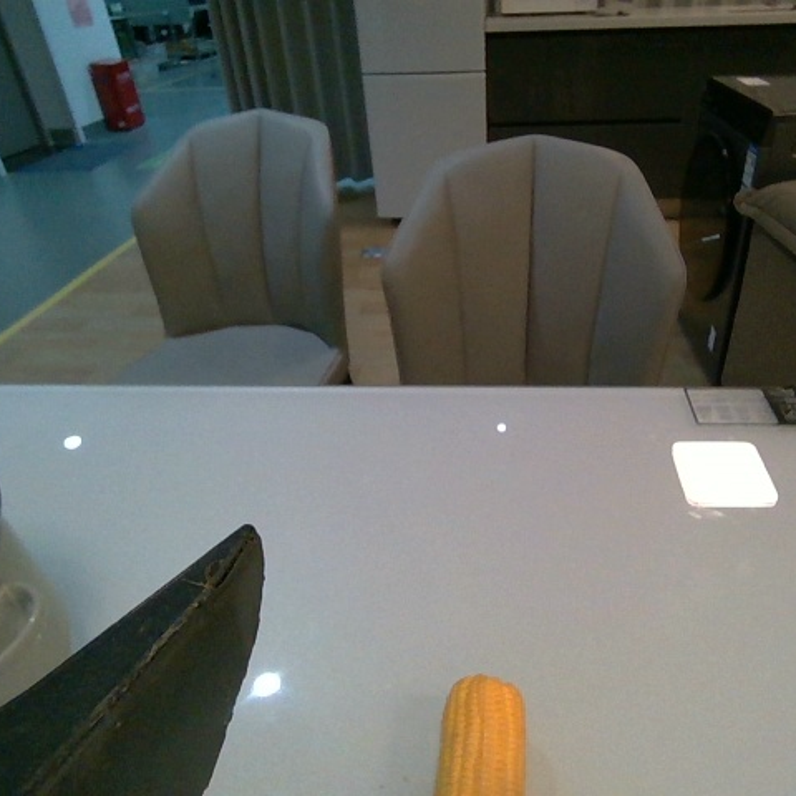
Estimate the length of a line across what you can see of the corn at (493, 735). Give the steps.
Actual span ≈ 4.8 cm
Edges: (441, 734), (524, 737)
Span in the image = sqrt((524 - 441)^2 + (737 - 734)^2) = 83 px
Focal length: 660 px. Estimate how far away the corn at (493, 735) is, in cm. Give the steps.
Depth = focal length * actual span / span in the image = 660 * 4.8 / 83 = 38.2 cm
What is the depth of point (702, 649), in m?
0.503
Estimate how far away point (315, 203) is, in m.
1.162
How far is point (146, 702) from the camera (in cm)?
7.0
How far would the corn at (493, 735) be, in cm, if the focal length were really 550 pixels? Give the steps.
Depth = focal length * actual span / span in the image = 550 * 4.8 / 83 = 31.8 cm
